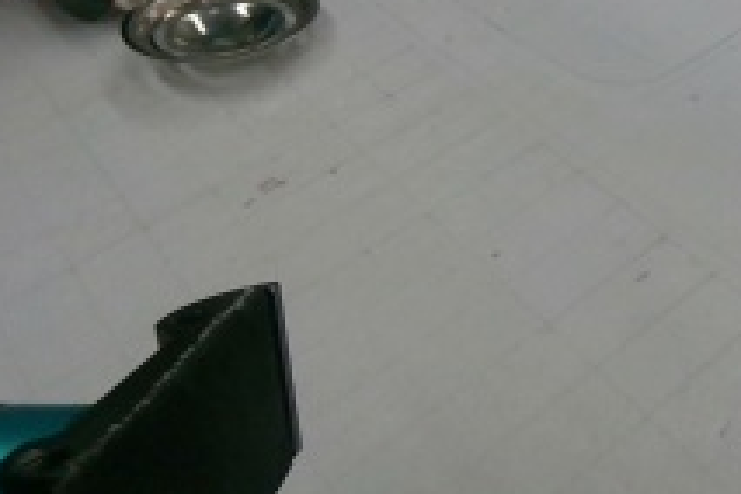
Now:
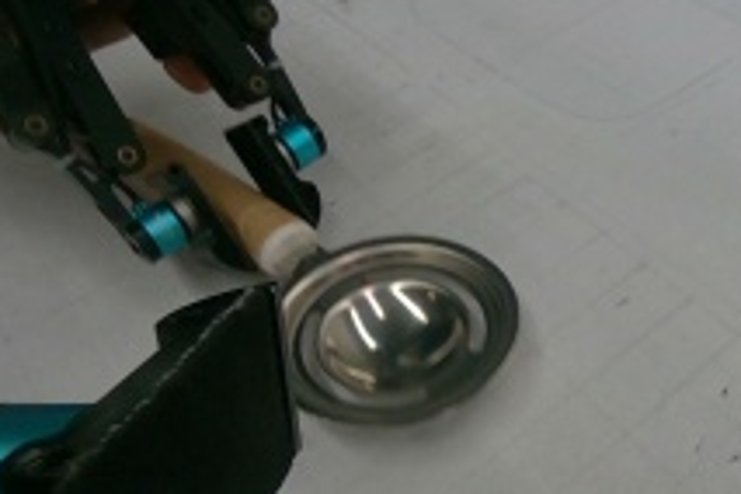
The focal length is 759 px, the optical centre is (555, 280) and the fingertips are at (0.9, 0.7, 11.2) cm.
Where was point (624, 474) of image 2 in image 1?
[645, 460]
